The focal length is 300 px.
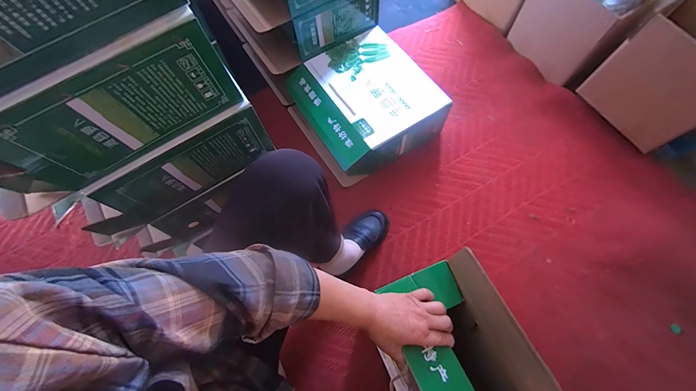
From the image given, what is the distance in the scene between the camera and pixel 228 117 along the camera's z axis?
448mm

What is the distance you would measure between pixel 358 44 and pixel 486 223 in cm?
63.8

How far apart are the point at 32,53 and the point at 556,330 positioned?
101.8 centimetres

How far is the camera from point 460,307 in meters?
0.523

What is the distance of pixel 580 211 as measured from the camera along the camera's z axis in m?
0.808

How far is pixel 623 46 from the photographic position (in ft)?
2.465

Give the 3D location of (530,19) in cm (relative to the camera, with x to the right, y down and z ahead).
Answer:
(59.0, -56.8, 95.9)

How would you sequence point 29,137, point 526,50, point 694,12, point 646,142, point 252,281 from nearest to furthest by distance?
point 252,281, point 29,137, point 694,12, point 646,142, point 526,50

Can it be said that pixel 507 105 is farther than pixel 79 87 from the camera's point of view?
Yes

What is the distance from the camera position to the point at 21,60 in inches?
10.93

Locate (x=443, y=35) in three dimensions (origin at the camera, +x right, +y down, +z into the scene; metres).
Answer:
(0.354, -0.592, 1.096)

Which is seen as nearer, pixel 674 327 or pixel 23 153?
pixel 23 153

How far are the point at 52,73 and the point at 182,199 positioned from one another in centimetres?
27.0

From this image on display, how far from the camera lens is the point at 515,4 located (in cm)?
96.9

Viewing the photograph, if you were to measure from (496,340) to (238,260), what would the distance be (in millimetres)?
404

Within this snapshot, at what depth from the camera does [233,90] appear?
42.7 cm

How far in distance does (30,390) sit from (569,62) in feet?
4.104

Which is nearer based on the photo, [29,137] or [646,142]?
[29,137]

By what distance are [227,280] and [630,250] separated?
0.971 metres

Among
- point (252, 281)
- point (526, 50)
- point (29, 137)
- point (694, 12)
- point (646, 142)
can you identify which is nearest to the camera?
point (252, 281)

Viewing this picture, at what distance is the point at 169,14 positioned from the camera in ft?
1.032

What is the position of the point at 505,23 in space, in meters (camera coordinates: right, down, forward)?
(0.545, -0.593, 1.026)

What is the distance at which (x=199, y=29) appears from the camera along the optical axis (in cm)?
33.5
